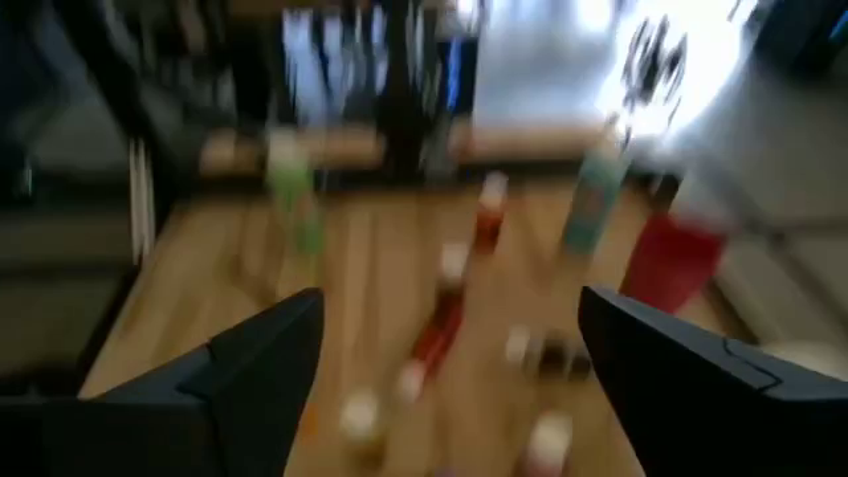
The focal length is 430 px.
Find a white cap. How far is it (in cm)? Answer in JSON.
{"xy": [414, 372], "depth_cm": 43.3}
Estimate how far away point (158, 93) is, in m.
0.56
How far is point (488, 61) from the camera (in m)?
2.98
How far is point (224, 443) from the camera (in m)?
0.06
